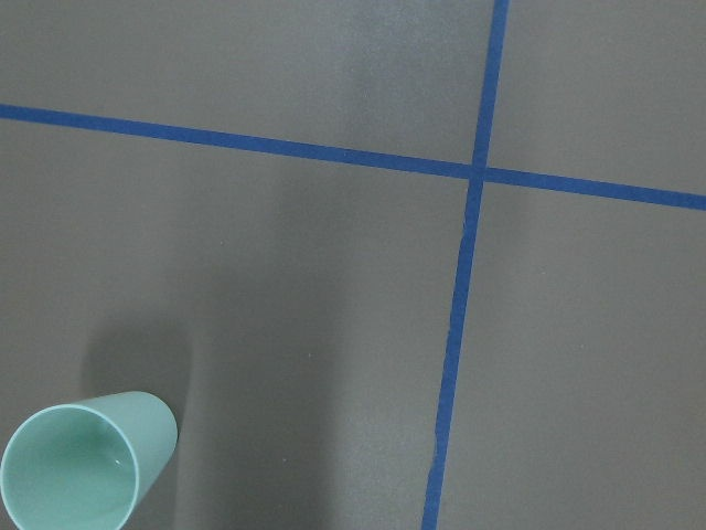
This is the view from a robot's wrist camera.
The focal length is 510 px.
Q1. What's the distance from my viewpoint to the surface at (x=602, y=127)?
A1. It's 0.346 m away.

Q2. Find the real distance, not the image one, between the surface at (x=362, y=144) and the surface at (x=396, y=481).
A2. It comes to 0.232 m.

Q3. What's the distance from my viewpoint to the surface at (x=362, y=144)?
A3. The depth is 0.352 m.

Q4. What's the depth to the surface at (x=311, y=425)?
A4. 0.348 m, roughly.

Q5. I'd like the distance from the camera to the surface at (x=563, y=109).
A5. Close to 0.347 m.

Q6. What's the distance from my viewpoint to the surface at (x=396, y=481)?
A6. Its depth is about 0.345 m.

Q7. Need depth of the surface at (x=289, y=315) from the camera.
A7. That's 0.351 m.

